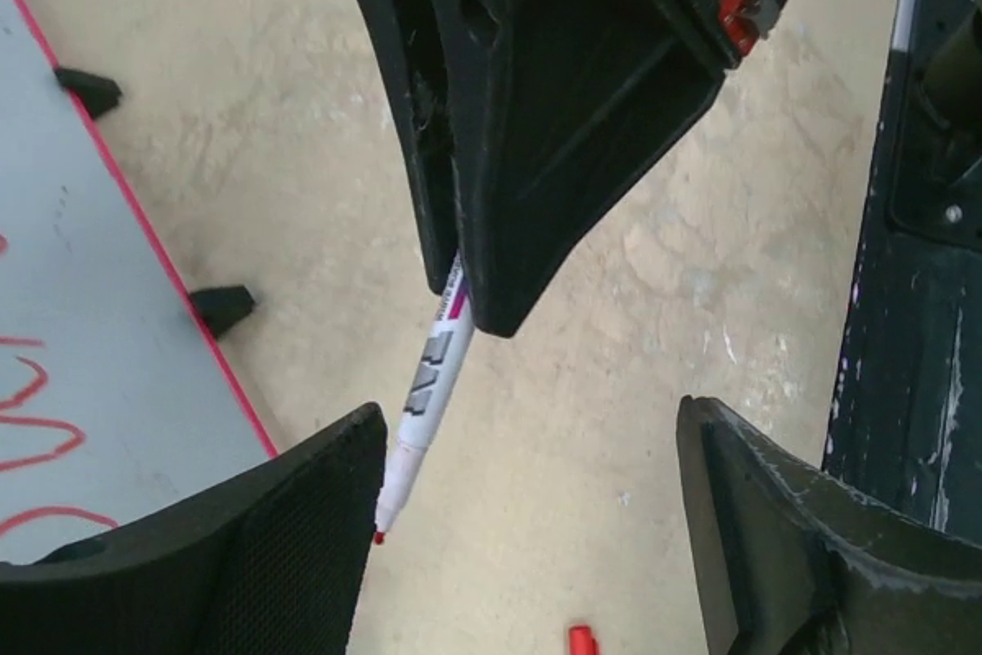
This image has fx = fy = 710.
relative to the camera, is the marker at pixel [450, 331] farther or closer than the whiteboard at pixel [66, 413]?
closer
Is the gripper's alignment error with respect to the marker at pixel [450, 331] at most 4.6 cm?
yes
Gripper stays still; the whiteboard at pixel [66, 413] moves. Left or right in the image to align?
right
